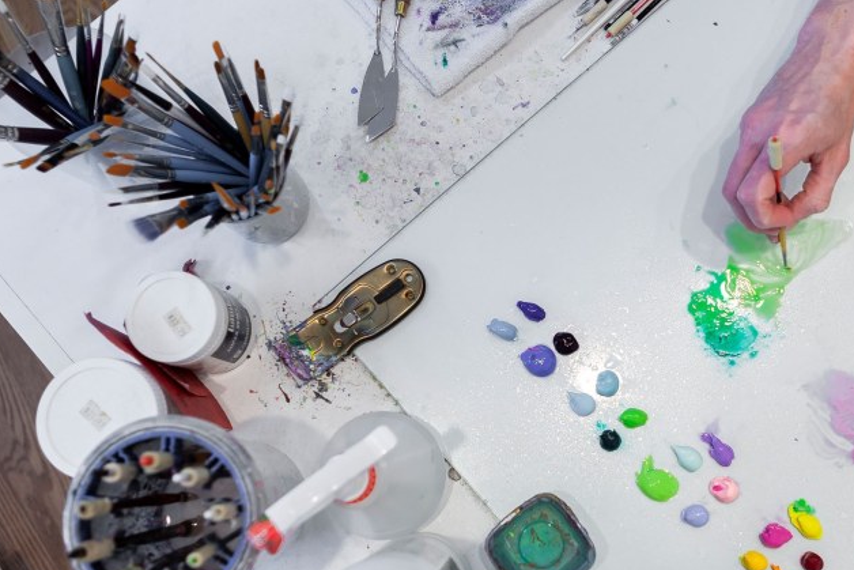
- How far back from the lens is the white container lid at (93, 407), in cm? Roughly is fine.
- About 65 centimetres
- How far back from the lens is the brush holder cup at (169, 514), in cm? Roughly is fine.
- About 58 centimetres
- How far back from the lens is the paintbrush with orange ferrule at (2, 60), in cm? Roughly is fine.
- About 57 centimetres
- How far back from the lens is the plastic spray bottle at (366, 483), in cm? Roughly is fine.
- About 59 centimetres
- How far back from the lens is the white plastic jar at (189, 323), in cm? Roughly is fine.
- About 65 centimetres
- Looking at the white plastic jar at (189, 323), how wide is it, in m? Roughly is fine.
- About 0.09 metres
